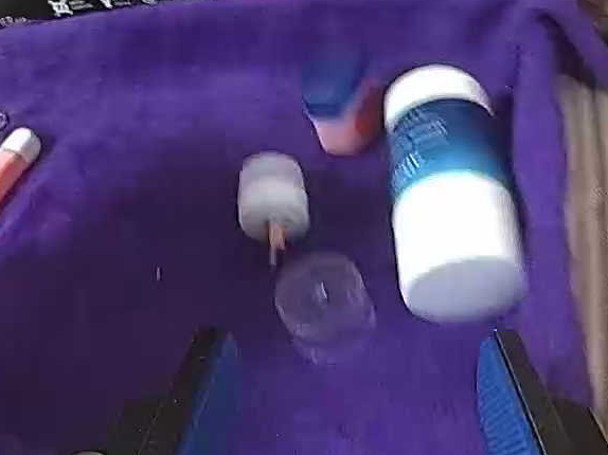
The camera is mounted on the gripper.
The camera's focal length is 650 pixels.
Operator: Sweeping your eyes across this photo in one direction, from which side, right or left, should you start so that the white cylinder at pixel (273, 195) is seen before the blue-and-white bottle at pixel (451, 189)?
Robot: left
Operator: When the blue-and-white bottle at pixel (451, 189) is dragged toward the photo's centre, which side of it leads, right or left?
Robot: left
